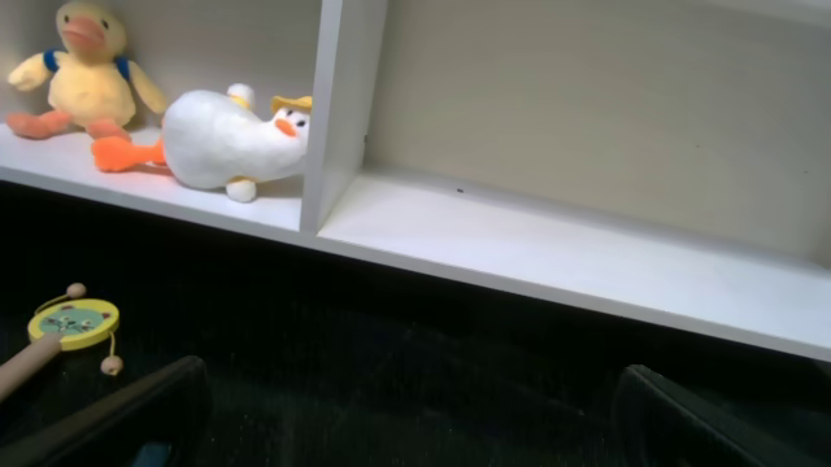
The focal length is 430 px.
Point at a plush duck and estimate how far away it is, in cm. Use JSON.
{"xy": [226, 149], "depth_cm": 31.9}
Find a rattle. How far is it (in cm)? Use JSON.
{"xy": [75, 323], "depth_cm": 28.4}
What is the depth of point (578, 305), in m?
0.320
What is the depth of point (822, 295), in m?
0.413
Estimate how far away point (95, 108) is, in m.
0.382
